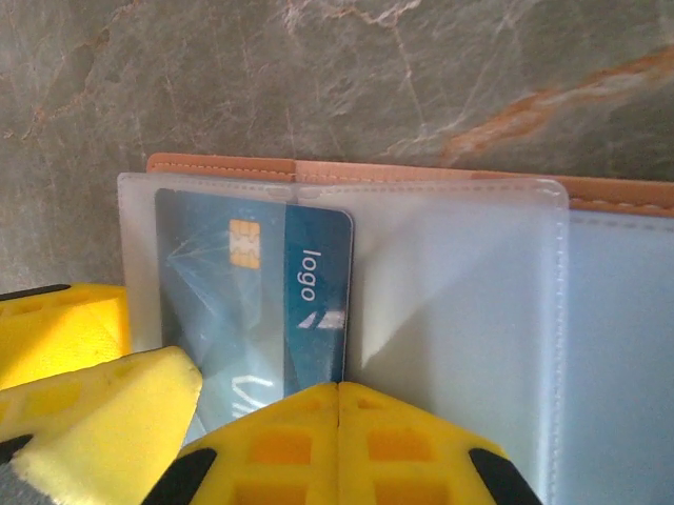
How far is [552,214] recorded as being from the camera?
2.58 inches

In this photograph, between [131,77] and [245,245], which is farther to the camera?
[131,77]

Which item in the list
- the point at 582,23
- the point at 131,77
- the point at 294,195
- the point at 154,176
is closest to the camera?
the point at 582,23

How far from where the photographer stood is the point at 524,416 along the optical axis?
0.240 feet

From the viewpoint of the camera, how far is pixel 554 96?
0.07 meters

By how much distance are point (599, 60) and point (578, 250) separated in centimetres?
2.9

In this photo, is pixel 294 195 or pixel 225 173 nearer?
pixel 294 195

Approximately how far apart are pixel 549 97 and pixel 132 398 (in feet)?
0.33

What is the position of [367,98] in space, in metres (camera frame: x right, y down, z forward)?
(0.005, -0.031, 0.086)

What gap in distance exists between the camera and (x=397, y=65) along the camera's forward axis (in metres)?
0.08

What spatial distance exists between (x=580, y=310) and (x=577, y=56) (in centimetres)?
4.0

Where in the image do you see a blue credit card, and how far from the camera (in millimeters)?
(316, 304), 89 millimeters

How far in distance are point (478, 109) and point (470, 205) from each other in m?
0.02

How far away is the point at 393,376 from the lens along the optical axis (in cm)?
8.6

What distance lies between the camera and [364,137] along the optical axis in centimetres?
8.7

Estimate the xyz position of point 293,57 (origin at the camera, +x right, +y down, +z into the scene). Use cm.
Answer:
(-1.1, -4.4, 9.5)

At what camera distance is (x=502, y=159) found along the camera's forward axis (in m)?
0.07

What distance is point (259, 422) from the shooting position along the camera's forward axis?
2.85 inches
